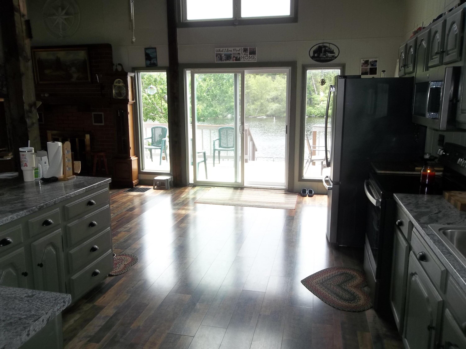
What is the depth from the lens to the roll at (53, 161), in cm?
312.8
